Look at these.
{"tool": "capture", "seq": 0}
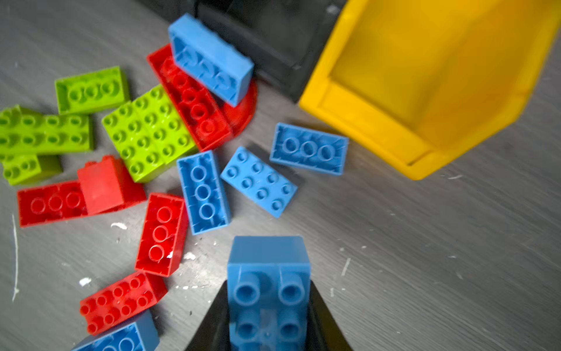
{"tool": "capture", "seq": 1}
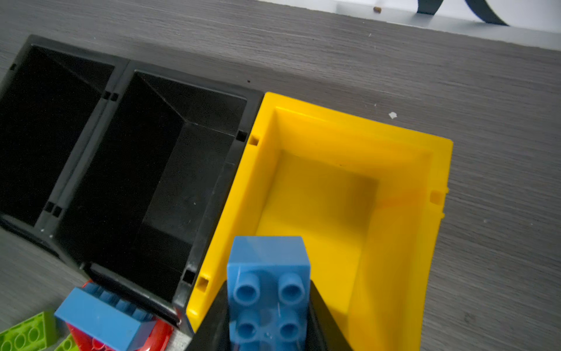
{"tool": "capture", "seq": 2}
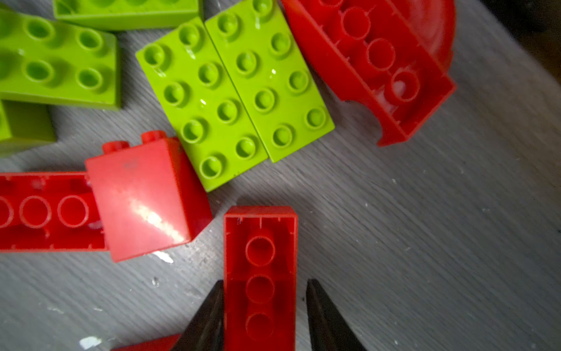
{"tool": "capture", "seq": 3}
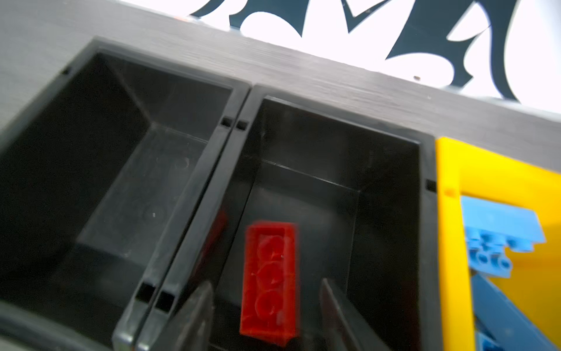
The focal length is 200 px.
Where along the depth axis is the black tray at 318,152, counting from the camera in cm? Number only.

15.7

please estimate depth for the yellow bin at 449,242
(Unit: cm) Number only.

9.6

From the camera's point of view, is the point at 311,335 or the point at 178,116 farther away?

point at 178,116

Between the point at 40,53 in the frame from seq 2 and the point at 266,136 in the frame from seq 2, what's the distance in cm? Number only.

9.9

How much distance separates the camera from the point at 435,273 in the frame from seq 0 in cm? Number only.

18.9

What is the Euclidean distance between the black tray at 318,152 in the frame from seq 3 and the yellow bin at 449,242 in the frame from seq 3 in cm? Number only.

9.2

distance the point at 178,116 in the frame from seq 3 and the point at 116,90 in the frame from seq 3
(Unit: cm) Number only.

4.8

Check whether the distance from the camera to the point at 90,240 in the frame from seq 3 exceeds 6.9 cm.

yes

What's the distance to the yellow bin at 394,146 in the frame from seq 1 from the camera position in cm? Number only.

12.7

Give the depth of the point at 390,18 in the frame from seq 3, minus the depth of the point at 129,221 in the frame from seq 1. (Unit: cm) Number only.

4.5

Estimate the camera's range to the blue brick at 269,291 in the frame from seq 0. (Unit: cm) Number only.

7.1

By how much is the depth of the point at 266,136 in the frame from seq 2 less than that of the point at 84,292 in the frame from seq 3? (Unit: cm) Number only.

6.1

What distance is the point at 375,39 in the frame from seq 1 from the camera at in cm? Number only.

23.4

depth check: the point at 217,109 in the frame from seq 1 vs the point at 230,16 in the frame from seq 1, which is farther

point at 230,16 in the frame from seq 1

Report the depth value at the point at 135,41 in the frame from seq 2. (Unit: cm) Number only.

10.0

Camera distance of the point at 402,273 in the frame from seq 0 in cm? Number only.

18.9

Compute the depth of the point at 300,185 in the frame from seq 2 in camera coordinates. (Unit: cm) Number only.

10.6

